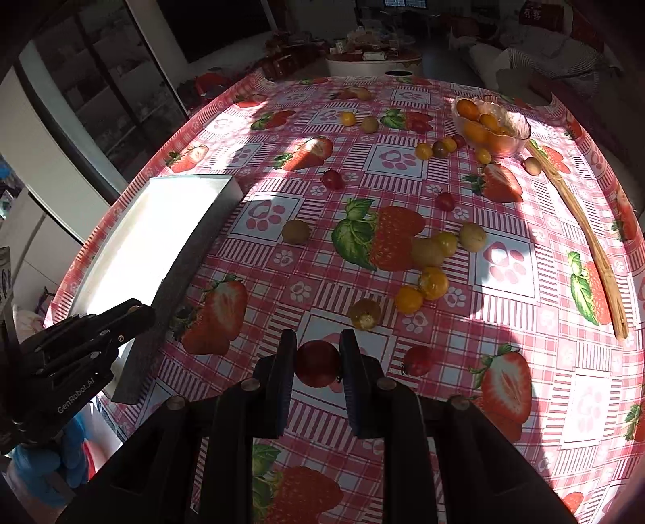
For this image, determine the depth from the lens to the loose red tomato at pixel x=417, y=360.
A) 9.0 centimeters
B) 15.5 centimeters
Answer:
B
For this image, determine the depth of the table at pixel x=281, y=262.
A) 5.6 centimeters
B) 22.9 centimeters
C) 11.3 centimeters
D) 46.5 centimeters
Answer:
B
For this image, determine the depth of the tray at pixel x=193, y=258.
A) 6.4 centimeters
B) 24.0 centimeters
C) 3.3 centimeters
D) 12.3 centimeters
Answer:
B
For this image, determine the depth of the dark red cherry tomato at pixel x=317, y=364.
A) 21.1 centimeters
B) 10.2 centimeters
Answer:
B
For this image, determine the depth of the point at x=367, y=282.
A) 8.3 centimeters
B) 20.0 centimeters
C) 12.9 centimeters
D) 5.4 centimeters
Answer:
B
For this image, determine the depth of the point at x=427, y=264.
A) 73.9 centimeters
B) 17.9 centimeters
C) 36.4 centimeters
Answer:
B
